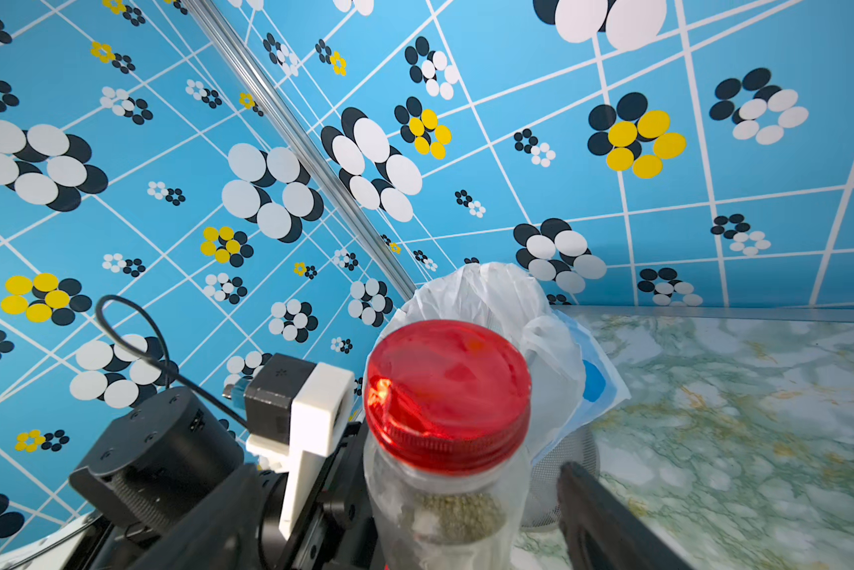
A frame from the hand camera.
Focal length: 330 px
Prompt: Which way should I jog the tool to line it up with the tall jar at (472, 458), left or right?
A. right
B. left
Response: A.

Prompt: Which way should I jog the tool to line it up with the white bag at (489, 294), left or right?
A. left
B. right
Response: B.

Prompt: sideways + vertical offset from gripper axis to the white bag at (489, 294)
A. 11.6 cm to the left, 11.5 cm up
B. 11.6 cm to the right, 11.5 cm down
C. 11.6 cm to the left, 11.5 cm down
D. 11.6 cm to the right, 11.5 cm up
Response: B.

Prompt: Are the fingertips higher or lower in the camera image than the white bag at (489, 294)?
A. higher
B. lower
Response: B.

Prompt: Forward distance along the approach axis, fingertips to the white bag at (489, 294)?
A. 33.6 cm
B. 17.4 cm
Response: A.

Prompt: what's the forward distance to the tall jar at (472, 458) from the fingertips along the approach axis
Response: 0.8 cm

